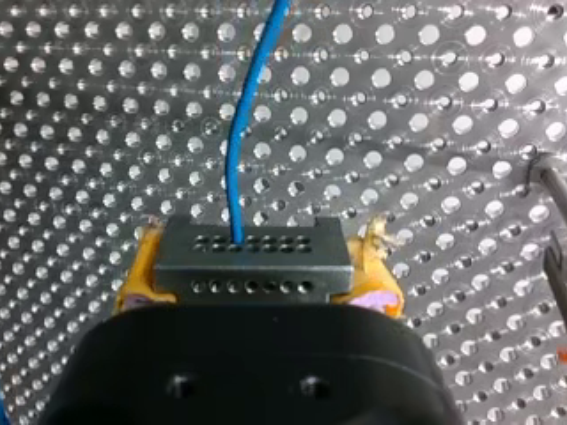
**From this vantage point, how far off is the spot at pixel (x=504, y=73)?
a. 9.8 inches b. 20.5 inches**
a. 9.8 inches

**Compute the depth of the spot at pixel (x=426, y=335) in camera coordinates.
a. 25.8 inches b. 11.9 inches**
b. 11.9 inches

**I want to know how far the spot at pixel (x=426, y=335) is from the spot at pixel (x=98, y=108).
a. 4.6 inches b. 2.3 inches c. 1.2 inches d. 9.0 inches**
d. 9.0 inches

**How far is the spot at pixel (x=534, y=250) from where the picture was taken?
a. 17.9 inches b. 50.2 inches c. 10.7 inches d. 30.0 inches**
c. 10.7 inches

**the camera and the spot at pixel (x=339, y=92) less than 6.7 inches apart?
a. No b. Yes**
a. No

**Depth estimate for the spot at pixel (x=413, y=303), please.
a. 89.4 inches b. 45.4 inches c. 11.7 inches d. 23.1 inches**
c. 11.7 inches

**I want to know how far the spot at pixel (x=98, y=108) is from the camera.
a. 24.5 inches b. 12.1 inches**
b. 12.1 inches

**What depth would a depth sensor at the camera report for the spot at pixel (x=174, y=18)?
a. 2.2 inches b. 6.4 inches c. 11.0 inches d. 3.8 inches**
c. 11.0 inches

